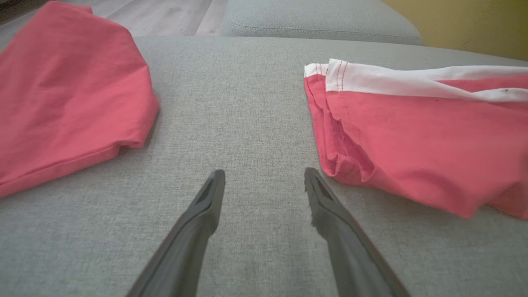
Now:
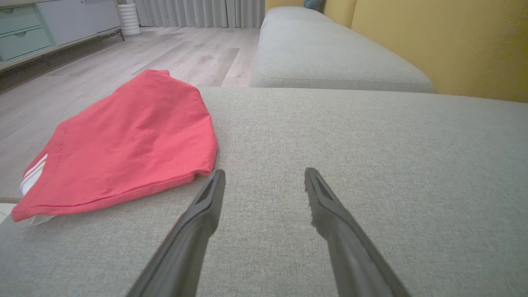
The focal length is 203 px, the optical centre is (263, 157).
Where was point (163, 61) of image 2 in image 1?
[123, 14]
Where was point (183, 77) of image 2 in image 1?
[146, 33]
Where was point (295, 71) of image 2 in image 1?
[271, 19]
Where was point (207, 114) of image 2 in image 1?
[142, 65]
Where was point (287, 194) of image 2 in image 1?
[247, 169]
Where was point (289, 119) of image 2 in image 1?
[257, 72]
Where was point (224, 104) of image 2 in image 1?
[176, 55]
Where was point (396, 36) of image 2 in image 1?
out of view
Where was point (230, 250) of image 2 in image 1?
hidden
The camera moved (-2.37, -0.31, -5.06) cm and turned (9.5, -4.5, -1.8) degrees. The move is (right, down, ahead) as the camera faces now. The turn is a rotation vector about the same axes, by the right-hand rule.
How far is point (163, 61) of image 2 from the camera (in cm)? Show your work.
In image 1: (123, 14)
Lens distortion: too large to triangulate
Depth: about 178.4 cm
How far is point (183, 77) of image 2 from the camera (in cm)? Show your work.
In image 1: (146, 33)
Lens distortion: small
With the camera's turn undone = (146, 33) rotated by (-9.5, 4.5, 1.8) degrees = (178, 76)
Shift in x = 178 - 183 = -5 px, too small to triangulate
Depth: about 147.6 cm
